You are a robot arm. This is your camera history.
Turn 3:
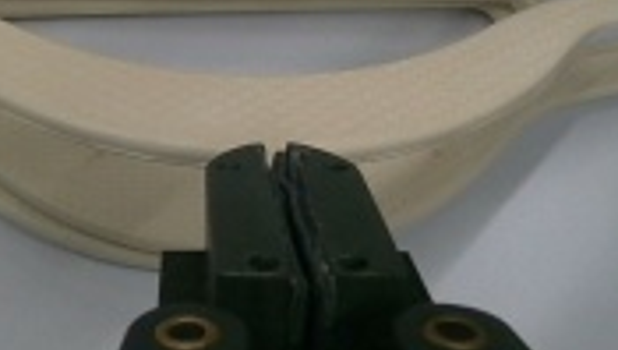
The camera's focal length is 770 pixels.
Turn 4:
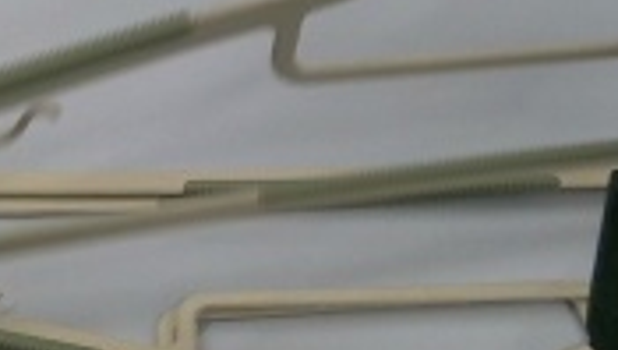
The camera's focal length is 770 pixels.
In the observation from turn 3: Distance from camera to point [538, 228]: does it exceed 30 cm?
no
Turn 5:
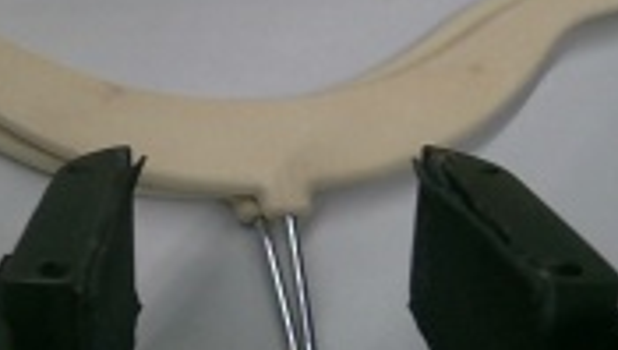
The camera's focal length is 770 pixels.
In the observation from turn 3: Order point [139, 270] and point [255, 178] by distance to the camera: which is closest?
point [255, 178]
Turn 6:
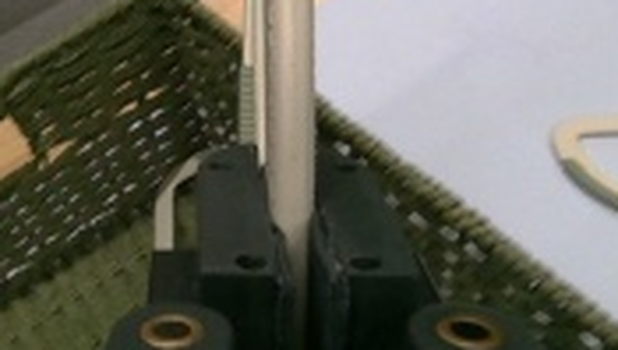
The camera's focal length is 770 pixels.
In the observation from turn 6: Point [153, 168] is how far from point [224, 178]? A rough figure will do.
around 31 cm
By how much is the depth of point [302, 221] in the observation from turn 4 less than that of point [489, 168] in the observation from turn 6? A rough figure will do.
10 cm
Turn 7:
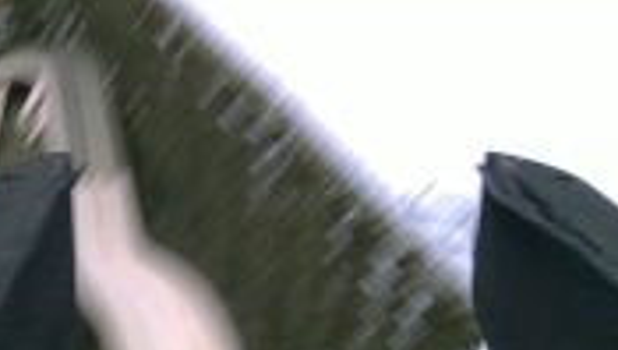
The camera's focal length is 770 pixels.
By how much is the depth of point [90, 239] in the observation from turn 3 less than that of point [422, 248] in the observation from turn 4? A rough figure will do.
15 cm
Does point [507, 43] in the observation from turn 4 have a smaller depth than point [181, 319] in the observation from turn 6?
no
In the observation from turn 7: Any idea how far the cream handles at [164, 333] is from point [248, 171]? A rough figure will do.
around 6 cm
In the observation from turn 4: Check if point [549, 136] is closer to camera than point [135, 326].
no
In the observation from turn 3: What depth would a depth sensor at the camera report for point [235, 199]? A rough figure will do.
around 9 cm
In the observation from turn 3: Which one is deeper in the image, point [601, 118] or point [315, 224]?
point [601, 118]
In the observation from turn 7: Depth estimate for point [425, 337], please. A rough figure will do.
around 19 cm
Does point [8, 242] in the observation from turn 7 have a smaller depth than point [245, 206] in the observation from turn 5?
yes
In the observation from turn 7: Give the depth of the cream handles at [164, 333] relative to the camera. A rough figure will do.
around 19 cm
